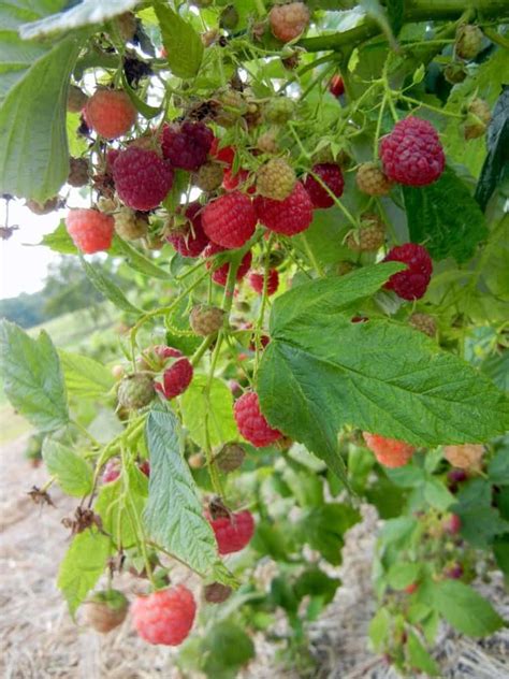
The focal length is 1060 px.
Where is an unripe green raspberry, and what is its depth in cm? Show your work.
Location: (276, 179)
Edges: (271, 197), (281, 158)
Span in pixels = sqrt((281 - 271)**2 + (197 - 158)**2) = 40 px
Actual span ~ 1.3 cm
Distance from the camera = focal length * actual span / span in pixels = 1060 * 1.3 / 40 = 34.5 cm
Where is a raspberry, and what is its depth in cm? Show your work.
Location: (412, 153)
Edges: (405, 118), (420, 185)
Span in pixels = sqrt((420 - 405)**2 + (185 - 118)**2) = 69 px
Actual span ~ 2.3 cm
Distance from the camera = focal length * actual span / span in pixels = 1060 * 2.3 / 69 = 35.3 cm
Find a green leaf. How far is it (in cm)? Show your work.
Location: (175, 499)
Edges: (154, 410), (201, 574)
Span in pixels = sqrt((201 - 154)**2 + (574 - 410)**2) = 171 px
Actual span ~ 5.5 cm
Distance from the camera = focal length * actual span / span in pixels = 1060 * 5.5 / 171 = 34.1 cm
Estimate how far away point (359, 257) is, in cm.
40.4
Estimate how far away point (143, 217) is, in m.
0.366
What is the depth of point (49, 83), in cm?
31.6
